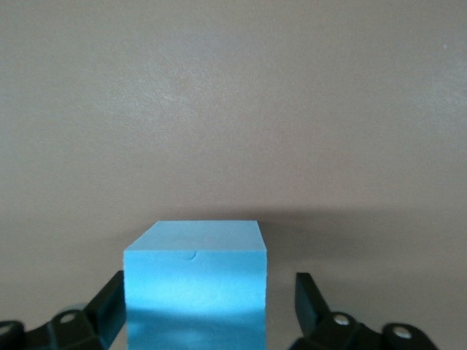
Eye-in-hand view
Operator: Report the blue block's offset above or below the gripper's aim line in the gripper frame.
1. 0.025 m down 2. 0.025 m up
Robot: 2
Operator: Could you tell me how far to the left or right the blue block is from the fingers in metres?
Robot: 0.006 m to the left
